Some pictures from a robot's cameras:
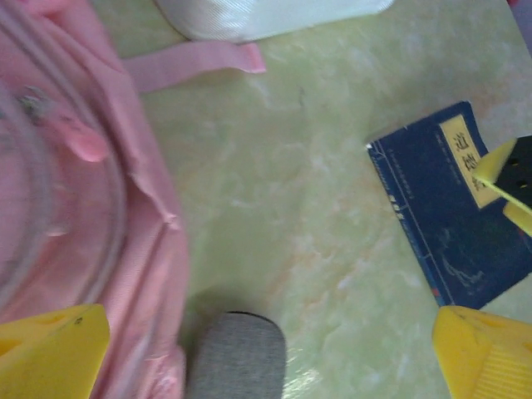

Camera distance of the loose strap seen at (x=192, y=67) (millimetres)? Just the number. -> 246
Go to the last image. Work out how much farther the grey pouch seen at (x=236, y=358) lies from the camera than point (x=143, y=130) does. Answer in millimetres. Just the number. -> 26
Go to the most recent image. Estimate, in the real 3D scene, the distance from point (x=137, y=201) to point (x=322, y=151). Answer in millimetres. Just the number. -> 169
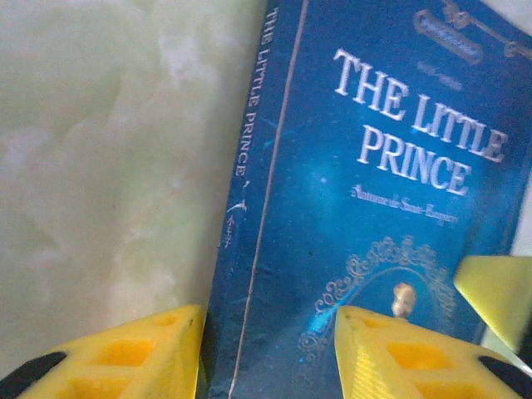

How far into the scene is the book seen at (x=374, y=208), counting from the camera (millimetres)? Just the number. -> 114
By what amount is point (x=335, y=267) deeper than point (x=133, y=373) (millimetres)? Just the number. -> 50
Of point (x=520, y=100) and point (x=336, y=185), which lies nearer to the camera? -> point (x=336, y=185)
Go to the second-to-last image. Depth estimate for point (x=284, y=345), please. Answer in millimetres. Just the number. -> 211
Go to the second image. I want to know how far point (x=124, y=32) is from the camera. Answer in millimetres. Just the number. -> 85
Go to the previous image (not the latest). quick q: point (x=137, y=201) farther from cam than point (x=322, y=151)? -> no
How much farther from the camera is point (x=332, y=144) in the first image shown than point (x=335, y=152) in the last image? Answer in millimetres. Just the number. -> 182
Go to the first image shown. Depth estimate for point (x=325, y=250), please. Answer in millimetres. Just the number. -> 266
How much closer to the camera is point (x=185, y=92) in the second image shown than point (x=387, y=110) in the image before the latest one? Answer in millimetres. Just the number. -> 223
